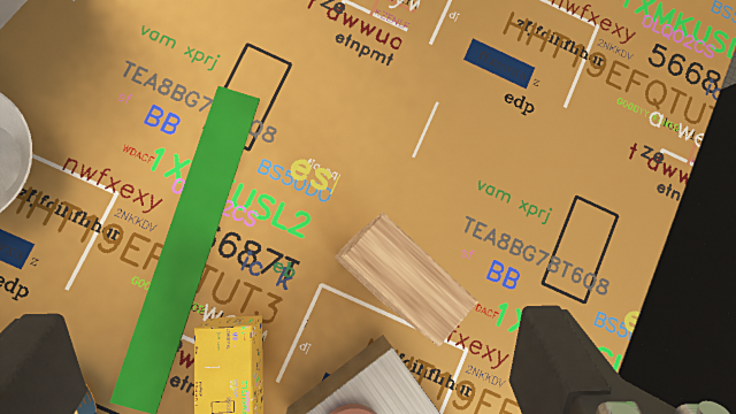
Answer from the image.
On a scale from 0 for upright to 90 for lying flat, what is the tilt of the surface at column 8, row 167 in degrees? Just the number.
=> 90
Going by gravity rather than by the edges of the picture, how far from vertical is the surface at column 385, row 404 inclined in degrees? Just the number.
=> 90
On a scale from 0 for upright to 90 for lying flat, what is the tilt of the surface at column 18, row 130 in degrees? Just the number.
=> 39
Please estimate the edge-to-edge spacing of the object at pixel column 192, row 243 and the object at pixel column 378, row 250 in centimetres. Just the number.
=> 9.5
